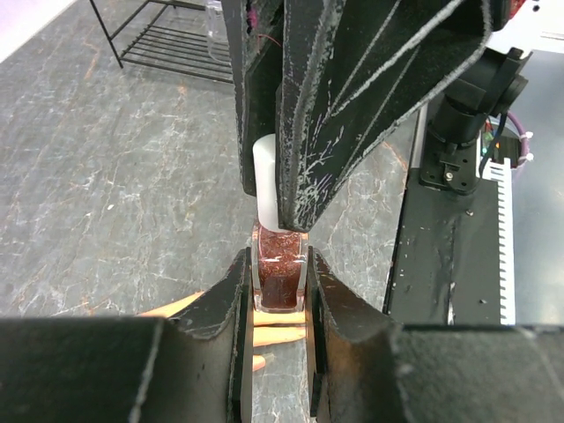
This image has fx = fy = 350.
**Question:** Give me the range from the camera to the point at (66, 108). Reply in plain English.
**Answer:** The camera sees the point at (66, 108) at a depth of 53 cm.

**Question:** Give me the range from the camera to the point at (315, 245). Reply in plain English.
**Answer:** The camera sees the point at (315, 245) at a depth of 41 cm.

**Question:** Give me the range from the camera to the point at (281, 228). Reply in plain English.
**Answer:** The camera sees the point at (281, 228) at a depth of 12 cm.

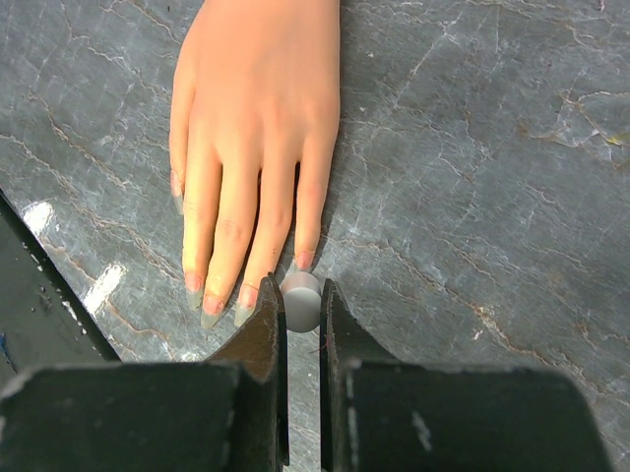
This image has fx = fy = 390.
**Question:** Give me the range from the camera to the point at (601, 169). Reply in plain English.
**Answer:** The camera sees the point at (601, 169) at a depth of 15 cm.

**Question:** Give me the range from the camera to the point at (23, 346). Reply in plain English.
**Answer:** The camera sees the point at (23, 346) at a depth of 25 cm.

**Question:** Give me the range from the camera to the point at (472, 415). Reply in plain English.
**Answer:** The camera sees the point at (472, 415) at a depth of 3 cm.

